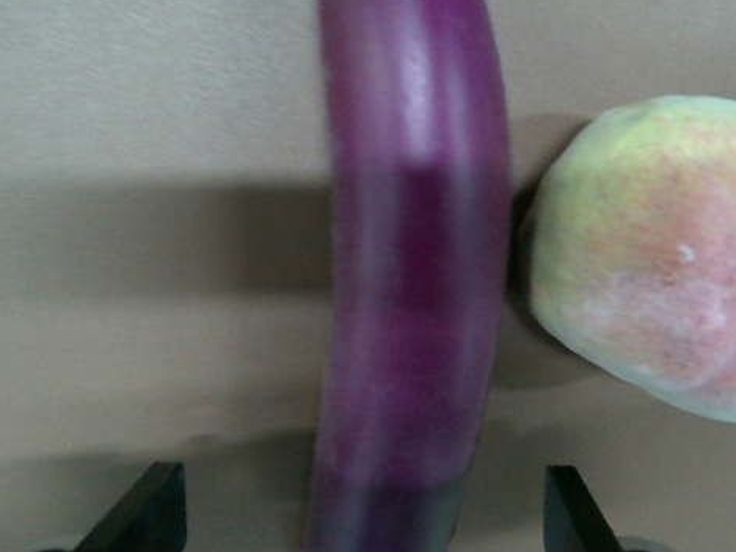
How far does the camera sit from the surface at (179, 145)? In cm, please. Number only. 14.6
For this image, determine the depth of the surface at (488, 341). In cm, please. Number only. 13.7
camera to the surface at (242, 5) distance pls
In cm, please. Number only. 14.1
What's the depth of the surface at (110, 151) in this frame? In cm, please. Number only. 14.4
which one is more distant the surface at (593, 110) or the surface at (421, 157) surface at (593, 110)
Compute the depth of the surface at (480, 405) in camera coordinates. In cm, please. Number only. 14.5
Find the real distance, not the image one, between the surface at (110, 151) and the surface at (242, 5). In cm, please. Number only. 4.6
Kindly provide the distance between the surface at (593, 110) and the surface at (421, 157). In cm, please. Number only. 7.4
